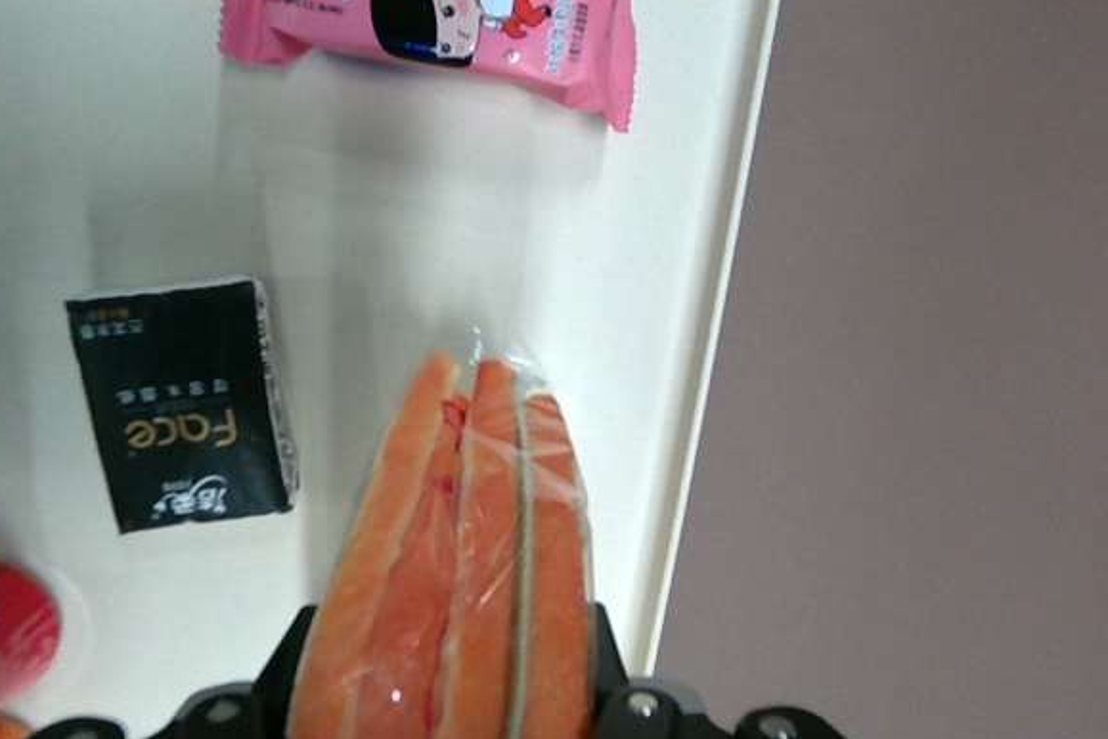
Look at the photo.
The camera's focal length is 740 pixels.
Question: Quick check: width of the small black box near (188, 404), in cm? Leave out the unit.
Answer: 5.4

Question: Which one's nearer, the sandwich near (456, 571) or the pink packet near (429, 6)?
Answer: sandwich

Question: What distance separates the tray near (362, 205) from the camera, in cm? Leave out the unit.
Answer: 24.0

